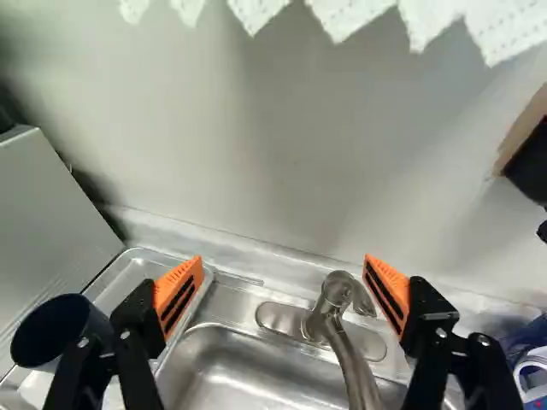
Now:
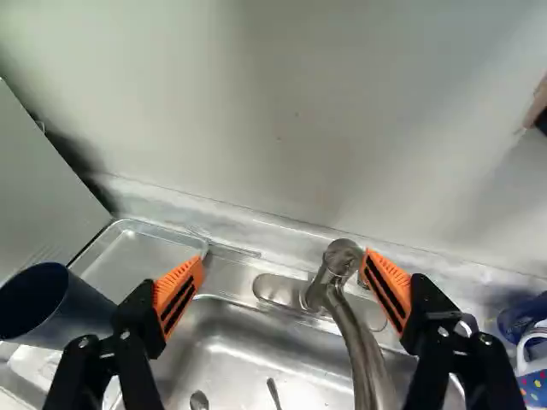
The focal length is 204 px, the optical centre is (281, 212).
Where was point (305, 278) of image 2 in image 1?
[306, 306]
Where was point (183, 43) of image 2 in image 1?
[203, 107]
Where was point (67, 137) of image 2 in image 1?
[90, 174]
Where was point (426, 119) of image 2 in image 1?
[407, 168]
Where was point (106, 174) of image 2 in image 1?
[122, 206]
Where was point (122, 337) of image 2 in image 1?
on the gripper
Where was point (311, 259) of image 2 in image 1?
[311, 288]
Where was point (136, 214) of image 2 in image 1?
[147, 244]
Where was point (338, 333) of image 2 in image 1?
[337, 362]
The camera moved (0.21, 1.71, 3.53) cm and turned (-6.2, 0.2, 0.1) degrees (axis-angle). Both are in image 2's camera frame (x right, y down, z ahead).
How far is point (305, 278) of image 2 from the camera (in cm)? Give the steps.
Match in image 1: (306, 306)
Lens distortion: small
Corrected for the turn = (306, 306) rotated by (6.2, -0.2, -0.1) degrees = (304, 280)
Shift in y = 280 − 278 = 2 px, too small to triangulate
Depth by eye ≈ 43.0 cm
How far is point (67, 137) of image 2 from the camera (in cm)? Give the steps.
Match in image 1: (90, 174)
Lens distortion: too large to triangulate
Depth by eye ≈ 40.3 cm
